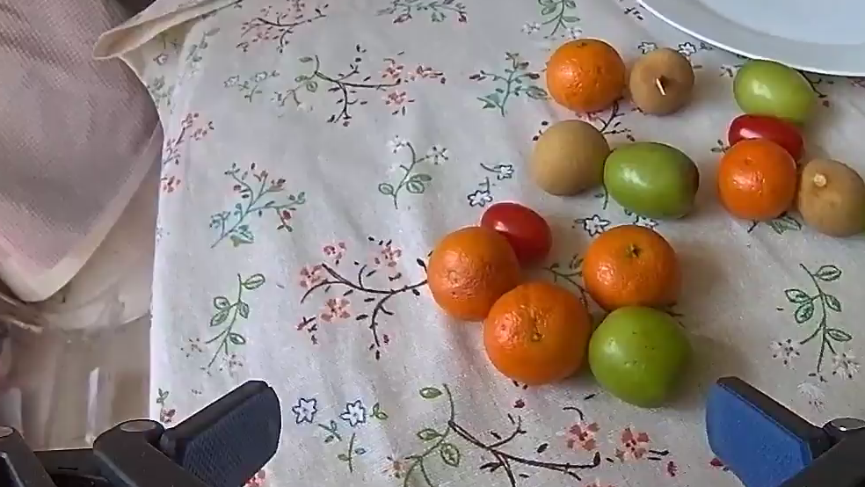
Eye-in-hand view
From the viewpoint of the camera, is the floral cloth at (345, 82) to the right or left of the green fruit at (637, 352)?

left

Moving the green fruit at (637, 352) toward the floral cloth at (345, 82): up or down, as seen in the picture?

up

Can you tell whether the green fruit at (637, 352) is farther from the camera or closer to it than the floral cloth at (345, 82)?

closer

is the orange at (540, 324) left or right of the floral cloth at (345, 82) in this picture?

right

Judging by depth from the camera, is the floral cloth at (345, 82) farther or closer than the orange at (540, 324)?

farther

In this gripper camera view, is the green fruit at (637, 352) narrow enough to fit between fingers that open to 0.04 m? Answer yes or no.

yes

